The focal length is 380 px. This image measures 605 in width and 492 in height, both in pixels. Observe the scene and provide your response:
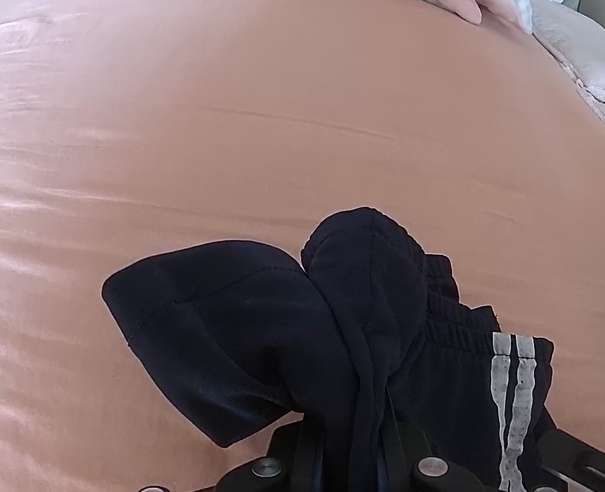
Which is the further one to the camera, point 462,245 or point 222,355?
point 462,245

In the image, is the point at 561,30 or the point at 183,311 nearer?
the point at 183,311

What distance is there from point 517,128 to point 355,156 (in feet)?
0.73

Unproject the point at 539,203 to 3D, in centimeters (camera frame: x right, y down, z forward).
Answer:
(20.8, -4.5, 29.0)

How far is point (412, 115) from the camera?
1.057ft

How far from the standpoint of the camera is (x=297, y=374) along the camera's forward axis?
0.09 metres

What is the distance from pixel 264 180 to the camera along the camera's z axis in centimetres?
24.7

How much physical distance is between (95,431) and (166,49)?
343mm

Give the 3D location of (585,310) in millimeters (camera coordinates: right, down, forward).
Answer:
(219, 44, 232)

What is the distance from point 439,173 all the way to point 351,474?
0.25m

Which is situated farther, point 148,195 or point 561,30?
point 561,30

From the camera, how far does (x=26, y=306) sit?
0.17m

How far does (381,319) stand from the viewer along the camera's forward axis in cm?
10.6

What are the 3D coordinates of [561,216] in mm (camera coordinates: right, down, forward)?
(233, -35, 288)

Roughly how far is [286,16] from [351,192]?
302mm

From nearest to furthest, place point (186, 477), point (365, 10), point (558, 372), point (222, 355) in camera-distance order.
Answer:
point (222, 355) → point (186, 477) → point (558, 372) → point (365, 10)

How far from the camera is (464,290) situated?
224mm

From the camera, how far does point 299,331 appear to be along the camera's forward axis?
0.10m

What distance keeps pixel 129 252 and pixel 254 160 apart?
10.5 centimetres

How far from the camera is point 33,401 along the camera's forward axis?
0.469 feet

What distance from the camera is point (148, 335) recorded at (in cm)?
10.2

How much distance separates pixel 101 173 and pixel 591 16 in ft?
4.79

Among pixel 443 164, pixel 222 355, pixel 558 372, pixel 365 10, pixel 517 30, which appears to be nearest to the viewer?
pixel 222 355
